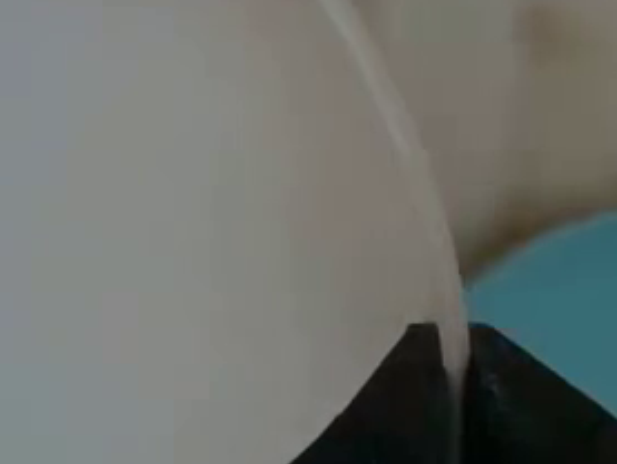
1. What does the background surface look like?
Blurry, beige or light brown
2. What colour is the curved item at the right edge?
Teal blue
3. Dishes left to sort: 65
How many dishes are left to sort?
There are 65 dishes left to sort.
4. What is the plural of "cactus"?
Cacti or cactuses
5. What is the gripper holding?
The rim of a pale plate-like object
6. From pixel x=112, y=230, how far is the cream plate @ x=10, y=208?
20 millimeters.
